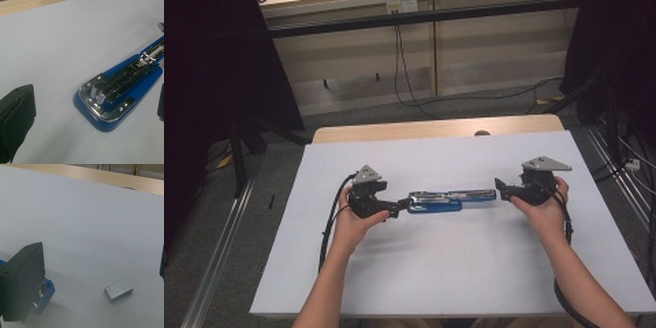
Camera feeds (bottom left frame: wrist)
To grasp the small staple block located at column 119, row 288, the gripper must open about 1.3cm.
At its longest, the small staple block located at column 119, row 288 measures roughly 2.4cm.
